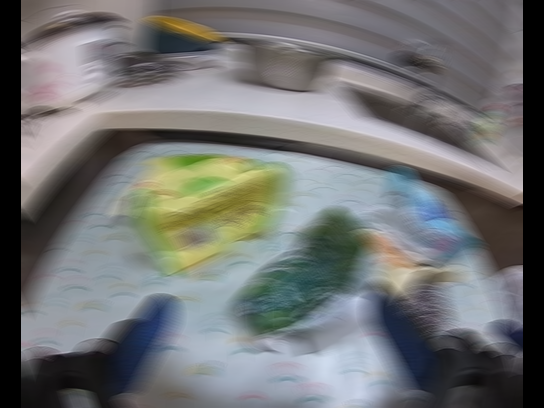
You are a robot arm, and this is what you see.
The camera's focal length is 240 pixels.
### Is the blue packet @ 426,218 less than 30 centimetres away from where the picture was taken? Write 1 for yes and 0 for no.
1

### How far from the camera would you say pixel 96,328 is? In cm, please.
16.9 centimetres

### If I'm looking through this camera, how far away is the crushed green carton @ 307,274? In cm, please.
18.0 centimetres

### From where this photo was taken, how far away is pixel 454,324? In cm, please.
21.4 centimetres

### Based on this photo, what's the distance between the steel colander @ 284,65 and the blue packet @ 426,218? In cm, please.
46.1 centimetres

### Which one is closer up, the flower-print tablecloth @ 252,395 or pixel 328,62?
the flower-print tablecloth @ 252,395

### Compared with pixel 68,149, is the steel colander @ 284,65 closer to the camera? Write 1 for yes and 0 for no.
0

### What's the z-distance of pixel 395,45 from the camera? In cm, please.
77.0 centimetres

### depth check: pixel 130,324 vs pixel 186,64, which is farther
pixel 186,64

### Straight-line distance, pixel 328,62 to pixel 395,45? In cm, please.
55.0 centimetres

